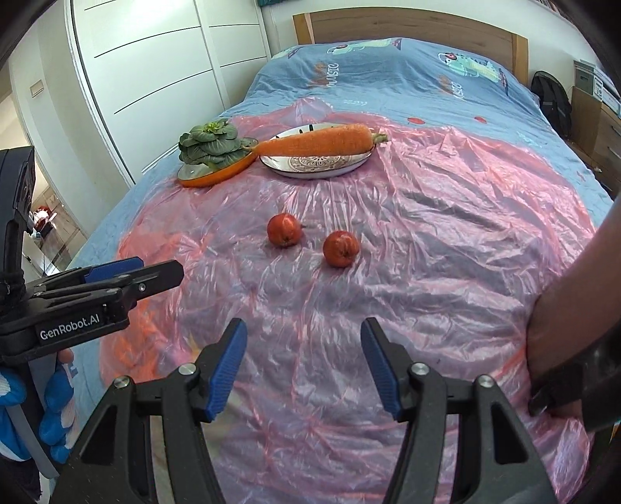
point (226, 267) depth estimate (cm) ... 23.8
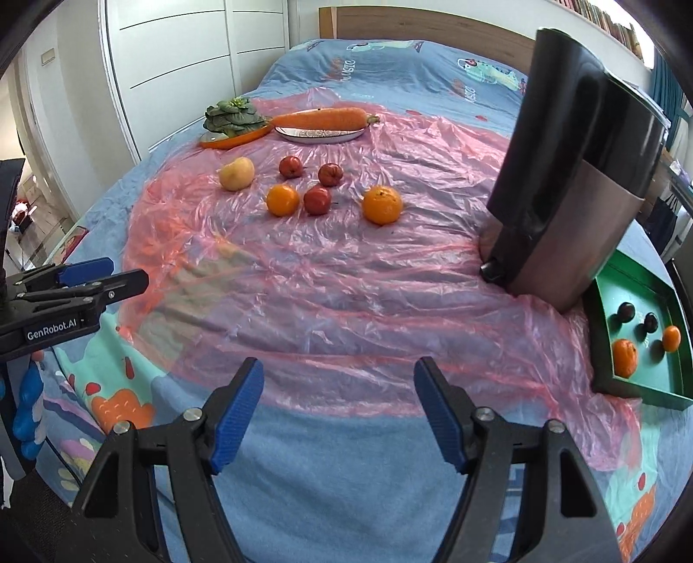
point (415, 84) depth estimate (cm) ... 78.0
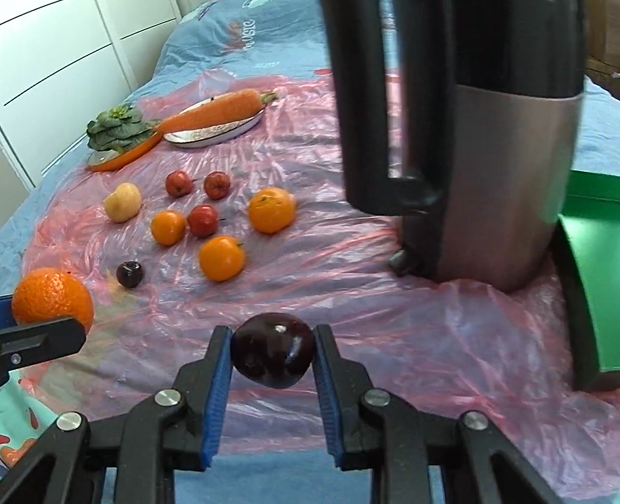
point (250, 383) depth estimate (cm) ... 20.8
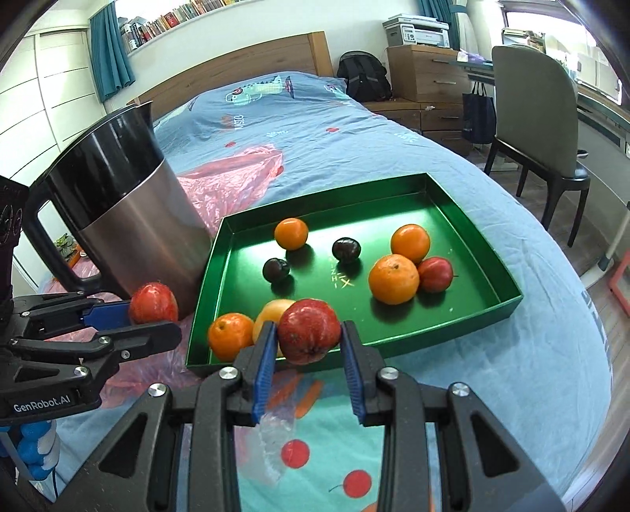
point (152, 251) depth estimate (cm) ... 20.5
